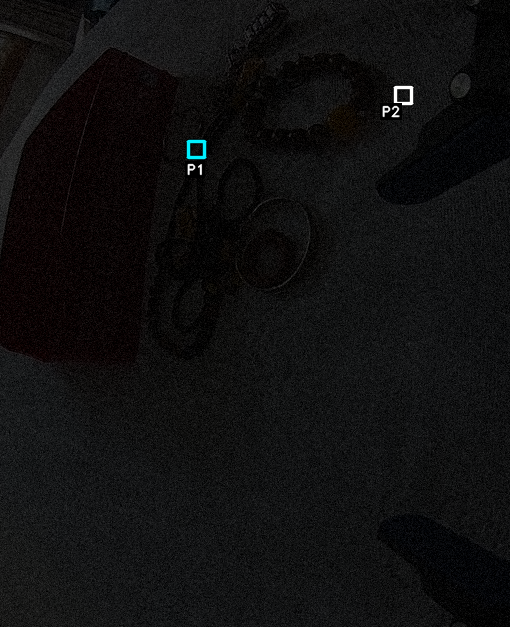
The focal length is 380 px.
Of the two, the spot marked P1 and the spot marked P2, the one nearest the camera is the spot marked P2.
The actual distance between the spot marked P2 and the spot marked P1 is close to 144mm.
